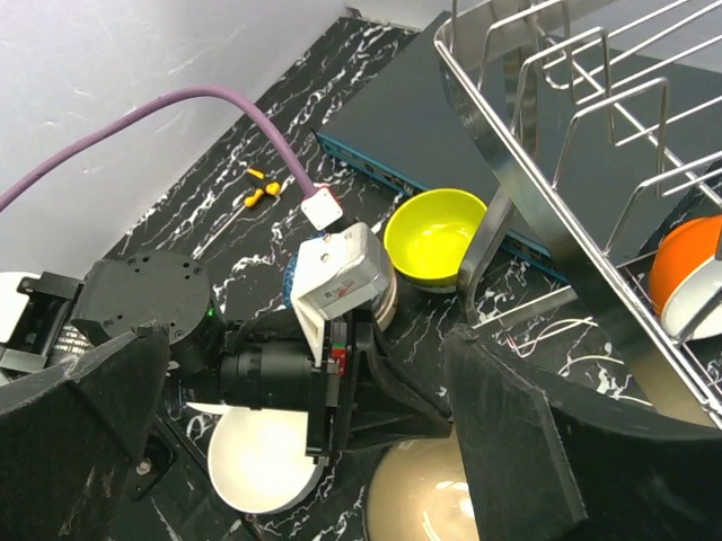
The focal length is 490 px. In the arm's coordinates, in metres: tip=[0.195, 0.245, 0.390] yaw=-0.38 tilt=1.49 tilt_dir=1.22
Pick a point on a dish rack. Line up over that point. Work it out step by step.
Dish rack: at (514, 33)
Going straight down, the gripper lands at: (463, 510)
Error right in the image ≈ 0.091 m
Error up in the image ≈ 0.132 m
Image right, in the arm's axes = (cos(yaw), sin(yaw)) = (cos(-0.38), sin(-0.38)) = (0.929, -0.371)
Image up, in the arm's axes = (-sin(yaw), cos(yaw)) = (0.371, 0.929)
Move = error right * image right + error up * image up = 0.091 * (0.929, -0.371) + 0.132 * (0.371, 0.929) = (0.134, 0.089) m
Goal = tip + move = (0.195, 0.245) + (0.134, 0.089) = (0.329, 0.334) m
Distance to move = sqrt(0.134^2 + 0.089^2) = 0.161 m
Already lined up (within 0.02 m)? 0.161 >= 0.02, so no
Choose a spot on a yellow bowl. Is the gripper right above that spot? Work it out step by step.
Yellow bowl: at (431, 228)
Going straight down, the gripper lands at: (463, 510)
Error right in the image ≈ 0.015 m (measured in the arm's xy plane; from this camera angle, the point appears left of the landing spot)
Error up in the image ≈ 0.288 m
Image right, in the arm's axes = (cos(yaw), sin(yaw)) = (cos(-0.38), sin(-0.38)) = (0.929, -0.371)
Image up, in the arm's axes = (-sin(yaw), cos(yaw)) = (0.371, 0.929)
Move = error right * image right + error up * image up = 0.015 * (0.929, -0.371) + 0.288 * (0.371, 0.929) = (0.121, 0.262) m
Goal = tip + move = (0.195, 0.245) + (0.121, 0.262) = (0.316, 0.507) m
Distance to move = sqrt(0.121^2 + 0.262^2) = 0.289 m
Lined up (within 0.02 m)? 0.289 >= 0.02, so no
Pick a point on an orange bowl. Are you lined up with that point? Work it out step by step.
Orange bowl: at (687, 275)
Going straight down, the gripper lands at: (463, 510)
Error right in the image ≈ 0.197 m
Error up in the image ≈ 0.128 m
Image right, in the arm's axes = (cos(yaw), sin(yaw)) = (cos(-0.38), sin(-0.38)) = (0.929, -0.371)
Image up, in the arm's axes = (-sin(yaw), cos(yaw)) = (0.371, 0.929)
Move = error right * image right + error up * image up = 0.197 * (0.929, -0.371) + 0.128 * (0.371, 0.929) = (0.231, 0.046) m
Goal = tip + move = (0.195, 0.245) + (0.231, 0.046) = (0.426, 0.291) m
Distance to move = sqrt(0.231^2 + 0.046^2) = 0.236 m
Lined up (within 0.02 m)? 0.236 >= 0.02, so no
